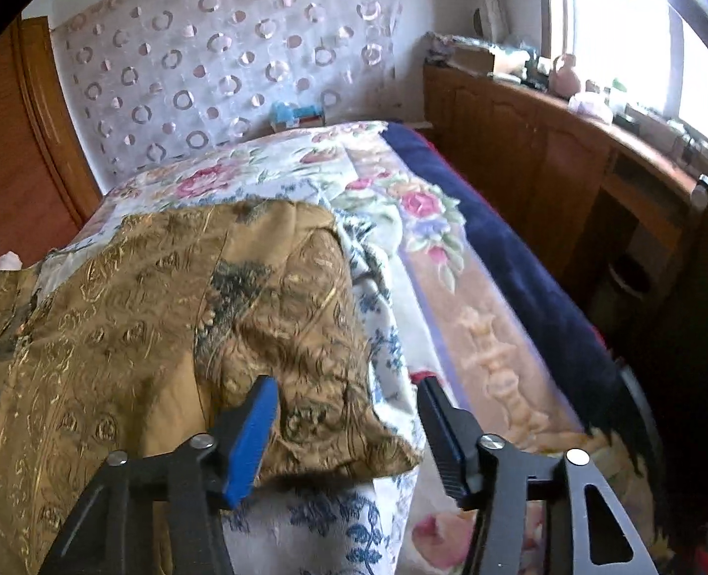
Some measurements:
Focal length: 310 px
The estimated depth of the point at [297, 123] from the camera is 1.687 m.
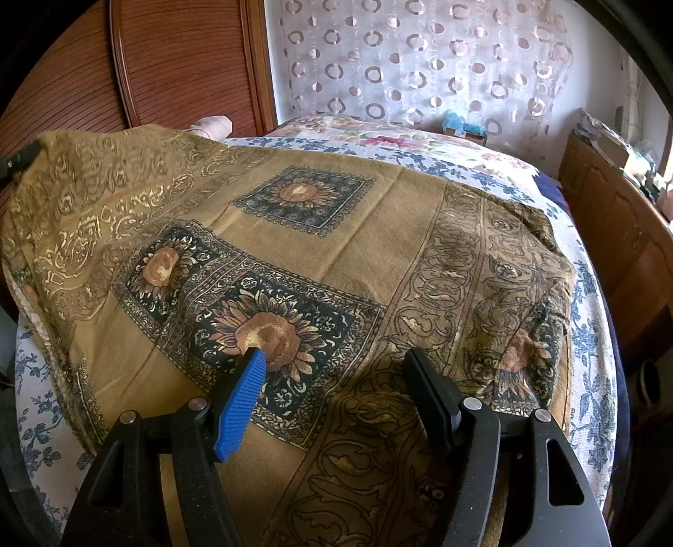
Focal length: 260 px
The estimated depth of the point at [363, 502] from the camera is 0.075 m.
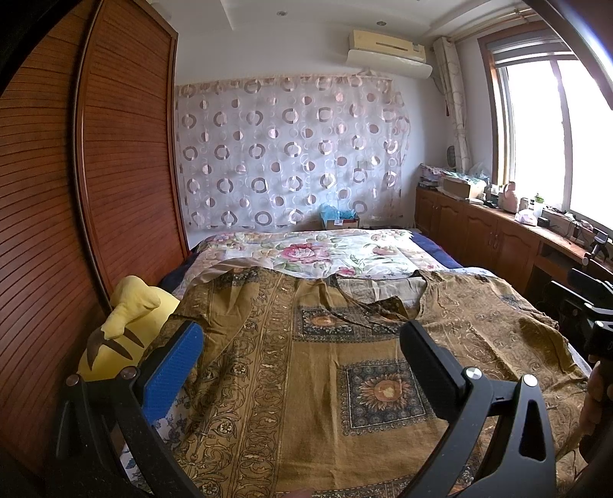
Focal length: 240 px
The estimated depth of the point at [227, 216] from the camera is 2.164 m.
